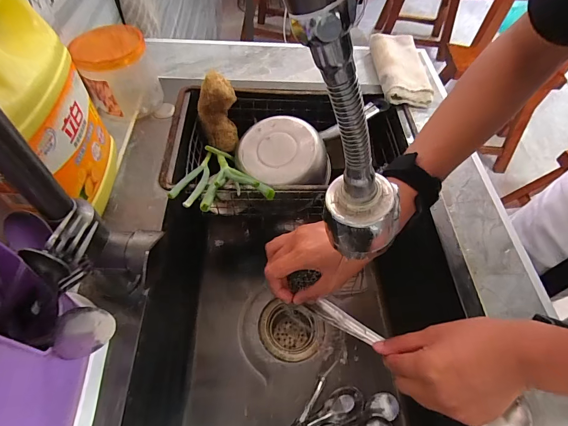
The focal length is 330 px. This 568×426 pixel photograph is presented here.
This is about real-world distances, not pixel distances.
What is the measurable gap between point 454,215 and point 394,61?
0.310 meters

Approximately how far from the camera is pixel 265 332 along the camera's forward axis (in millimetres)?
553

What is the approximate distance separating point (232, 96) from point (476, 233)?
0.414 metres

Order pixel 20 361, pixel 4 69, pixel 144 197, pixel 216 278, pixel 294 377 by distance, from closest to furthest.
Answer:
pixel 20 361 < pixel 4 69 < pixel 144 197 < pixel 294 377 < pixel 216 278

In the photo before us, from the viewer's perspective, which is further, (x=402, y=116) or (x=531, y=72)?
(x=402, y=116)

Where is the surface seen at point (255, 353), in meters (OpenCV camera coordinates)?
(-0.048, 0.230, 0.536)

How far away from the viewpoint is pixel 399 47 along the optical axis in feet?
2.074

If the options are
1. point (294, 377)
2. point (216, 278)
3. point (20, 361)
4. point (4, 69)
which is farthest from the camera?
point (216, 278)

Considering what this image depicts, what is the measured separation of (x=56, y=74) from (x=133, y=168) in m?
0.159

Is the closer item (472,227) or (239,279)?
(472,227)

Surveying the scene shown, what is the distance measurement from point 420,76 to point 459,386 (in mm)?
533

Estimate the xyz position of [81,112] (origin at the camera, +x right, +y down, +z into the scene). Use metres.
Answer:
(-0.215, -0.107, 0.347)

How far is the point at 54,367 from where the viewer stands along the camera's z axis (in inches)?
9.29

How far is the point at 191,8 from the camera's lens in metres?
1.412

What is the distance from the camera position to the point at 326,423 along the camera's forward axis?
472 mm

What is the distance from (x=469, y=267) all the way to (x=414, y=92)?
318mm

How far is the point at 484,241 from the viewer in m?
0.427

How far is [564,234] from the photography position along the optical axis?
0.464 m

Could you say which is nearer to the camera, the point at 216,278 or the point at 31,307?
the point at 31,307

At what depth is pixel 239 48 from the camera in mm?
649

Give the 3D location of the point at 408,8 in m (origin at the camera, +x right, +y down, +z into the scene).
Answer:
(0.858, -1.413, 2.254)

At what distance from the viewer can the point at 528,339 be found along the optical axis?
25.3cm

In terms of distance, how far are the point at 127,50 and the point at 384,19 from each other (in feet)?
7.001
